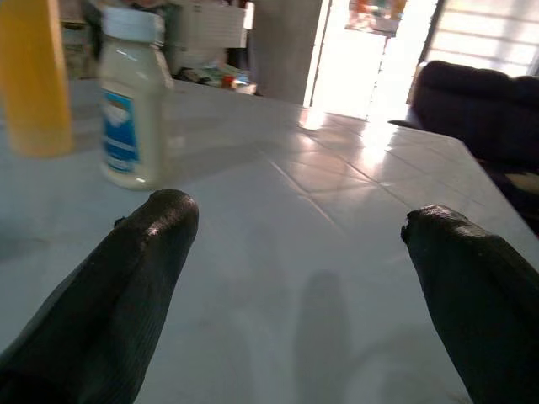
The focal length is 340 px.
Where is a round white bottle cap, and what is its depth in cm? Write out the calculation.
Pixel: (128, 24)
Edges: (103, 21), (163, 29)
Apparent size = √((163 − 103)² + (29 − 21)²) = 61 px
Physical size ≈ 4.0 cm
Depth = focal length × physical size ÷ apparent size = 340 × 4.0 ÷ 61 = 22.3 cm
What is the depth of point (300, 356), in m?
0.17
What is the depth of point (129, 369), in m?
0.06
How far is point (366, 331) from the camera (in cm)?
18.8
